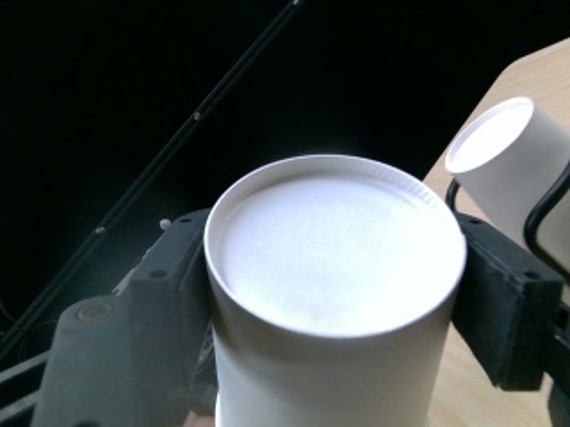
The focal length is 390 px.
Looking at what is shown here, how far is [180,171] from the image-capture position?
1.015m

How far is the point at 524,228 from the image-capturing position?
183mm

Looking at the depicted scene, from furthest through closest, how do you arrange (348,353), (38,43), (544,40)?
(544,40)
(38,43)
(348,353)

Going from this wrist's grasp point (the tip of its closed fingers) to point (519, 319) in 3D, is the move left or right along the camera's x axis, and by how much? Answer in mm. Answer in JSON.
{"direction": "right", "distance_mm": 33}

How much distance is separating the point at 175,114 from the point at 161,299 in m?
1.002

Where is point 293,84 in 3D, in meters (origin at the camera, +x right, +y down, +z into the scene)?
(0.021, -0.328, 0.981)

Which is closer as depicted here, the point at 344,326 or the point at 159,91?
the point at 344,326

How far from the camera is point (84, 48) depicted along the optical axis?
3.094 ft

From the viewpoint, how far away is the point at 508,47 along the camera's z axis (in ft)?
3.373

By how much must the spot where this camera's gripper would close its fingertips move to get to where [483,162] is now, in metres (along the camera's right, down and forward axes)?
(0.091, -0.035, 0.084)

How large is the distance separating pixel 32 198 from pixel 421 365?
1132 mm

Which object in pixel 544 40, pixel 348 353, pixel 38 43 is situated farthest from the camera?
pixel 544 40

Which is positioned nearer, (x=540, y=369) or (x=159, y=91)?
(x=540, y=369)

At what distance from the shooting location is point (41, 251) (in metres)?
1.014

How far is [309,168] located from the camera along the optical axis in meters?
0.114

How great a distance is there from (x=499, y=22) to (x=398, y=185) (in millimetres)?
1173

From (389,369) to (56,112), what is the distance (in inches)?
43.21

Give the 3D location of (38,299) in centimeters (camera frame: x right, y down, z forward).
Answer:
(-65.3, 22.9, 102.4)

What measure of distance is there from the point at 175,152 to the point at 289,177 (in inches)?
37.22

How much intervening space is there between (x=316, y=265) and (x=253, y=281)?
0.047 ft

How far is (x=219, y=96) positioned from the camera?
0.983 m

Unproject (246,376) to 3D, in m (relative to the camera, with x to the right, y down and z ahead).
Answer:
(-0.008, 0.035, 0.083)

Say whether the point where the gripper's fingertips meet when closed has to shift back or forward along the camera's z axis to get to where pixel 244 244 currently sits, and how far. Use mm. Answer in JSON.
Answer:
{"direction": "back", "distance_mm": 23}

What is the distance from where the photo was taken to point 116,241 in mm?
1018

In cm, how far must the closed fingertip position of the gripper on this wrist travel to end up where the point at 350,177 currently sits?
2.1

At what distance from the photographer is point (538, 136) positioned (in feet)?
0.616

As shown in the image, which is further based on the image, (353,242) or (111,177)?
(111,177)
